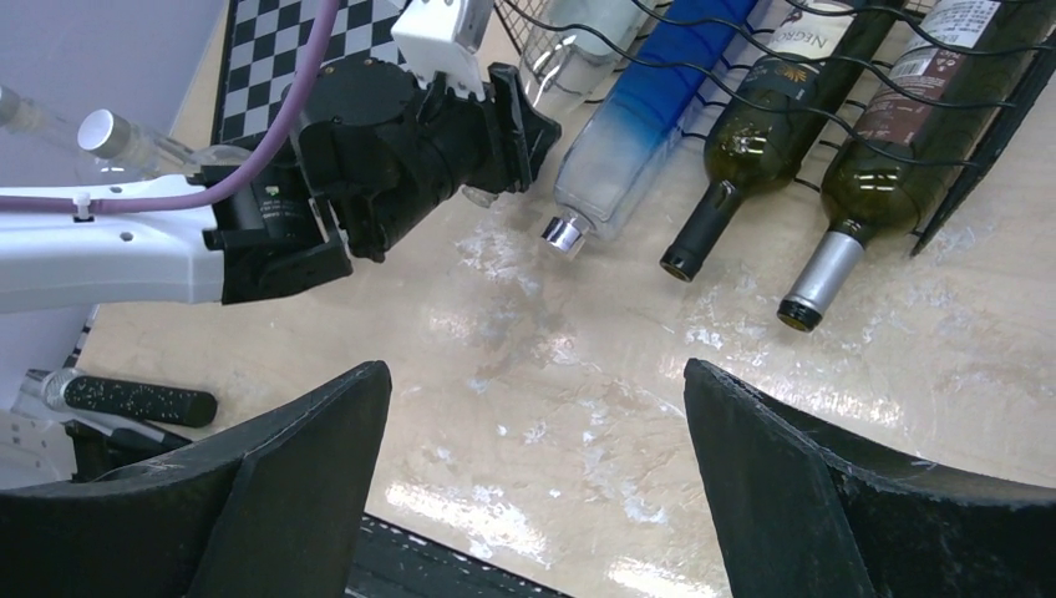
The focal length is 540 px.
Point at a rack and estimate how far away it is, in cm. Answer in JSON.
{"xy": [1010, 115], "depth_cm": 35.7}
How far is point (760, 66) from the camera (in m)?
0.40
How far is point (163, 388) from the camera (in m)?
0.59
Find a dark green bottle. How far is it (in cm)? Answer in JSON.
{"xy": [760, 142], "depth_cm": 39.3}
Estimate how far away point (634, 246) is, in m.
0.48
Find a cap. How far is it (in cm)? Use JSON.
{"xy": [103, 133], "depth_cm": 37.1}
